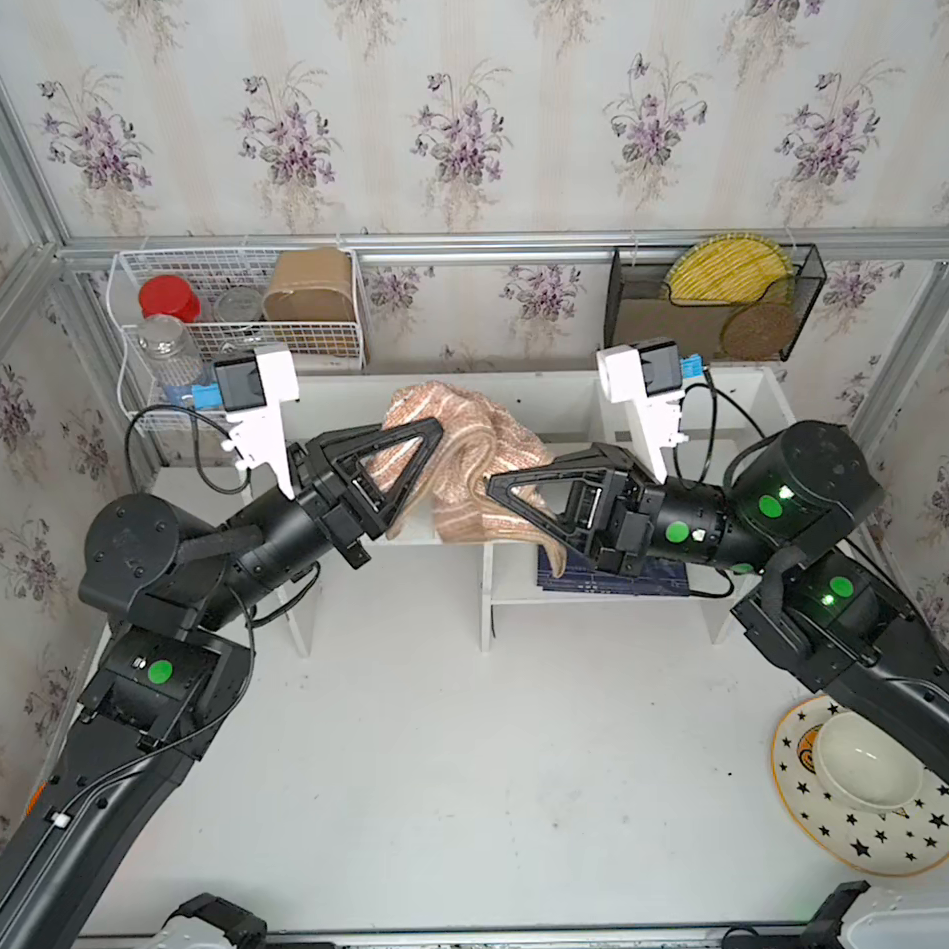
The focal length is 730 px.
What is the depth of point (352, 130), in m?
0.883
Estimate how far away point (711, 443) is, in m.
0.454
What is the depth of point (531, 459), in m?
0.486
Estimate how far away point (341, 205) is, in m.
0.953
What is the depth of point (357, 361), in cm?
95.1
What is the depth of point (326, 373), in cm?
95.5
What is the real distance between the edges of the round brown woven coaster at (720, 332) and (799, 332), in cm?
10.6
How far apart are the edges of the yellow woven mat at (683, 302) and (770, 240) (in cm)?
12.7
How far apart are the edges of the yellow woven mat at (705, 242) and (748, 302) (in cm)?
10.5
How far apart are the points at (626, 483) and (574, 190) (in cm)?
63.0
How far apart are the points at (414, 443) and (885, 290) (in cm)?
88.2
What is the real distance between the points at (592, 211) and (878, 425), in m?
0.611
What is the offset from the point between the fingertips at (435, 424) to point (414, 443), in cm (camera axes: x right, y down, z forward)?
-1.4, 1.4, -0.7
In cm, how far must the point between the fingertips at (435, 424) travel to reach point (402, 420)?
2.4
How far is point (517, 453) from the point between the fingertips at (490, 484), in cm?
2.7
